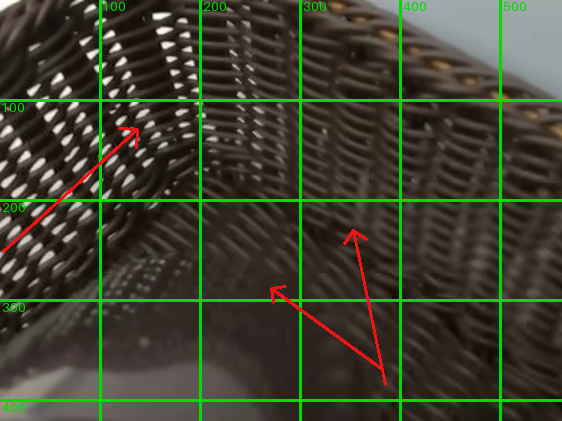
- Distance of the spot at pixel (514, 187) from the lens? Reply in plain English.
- Measured from the camera, the spot at pixel (514, 187) is 25.4 cm away.
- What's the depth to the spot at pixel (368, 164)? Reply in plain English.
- From the lens, the spot at pixel (368, 164) is about 29.8 cm away.
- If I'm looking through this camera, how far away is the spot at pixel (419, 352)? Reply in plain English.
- Looking through the camera, the spot at pixel (419, 352) is about 31.1 cm away.
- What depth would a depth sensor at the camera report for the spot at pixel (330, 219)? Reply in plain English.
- The spot at pixel (330, 219) appears at a camera distance of 33.2 cm.
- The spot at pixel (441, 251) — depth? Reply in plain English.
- Relative to the camera, the spot at pixel (441, 251) sits at a depth of 30.0 cm.
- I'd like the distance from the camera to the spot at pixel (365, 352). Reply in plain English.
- The depth of the spot at pixel (365, 352) is 31.4 cm.
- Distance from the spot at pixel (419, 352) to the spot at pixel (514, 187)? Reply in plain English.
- The estimated distance from the spot at pixel (419, 352) to the spot at pixel (514, 187) is 8.5 cm.
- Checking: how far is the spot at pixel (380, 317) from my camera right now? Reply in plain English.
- The distance between the lens and the spot at pixel (380, 317) is 31.9 cm.
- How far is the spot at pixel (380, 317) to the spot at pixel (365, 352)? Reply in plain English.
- The actual distance between the spot at pixel (380, 317) and the spot at pixel (365, 352) is close to 1.5 cm.
